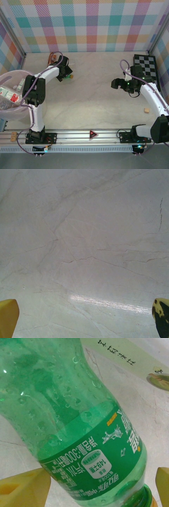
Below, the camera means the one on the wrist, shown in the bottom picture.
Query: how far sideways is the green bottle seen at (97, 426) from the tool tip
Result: left 3 mm
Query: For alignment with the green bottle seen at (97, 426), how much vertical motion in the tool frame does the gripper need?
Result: up 42 mm
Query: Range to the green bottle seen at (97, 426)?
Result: roughly 66 mm
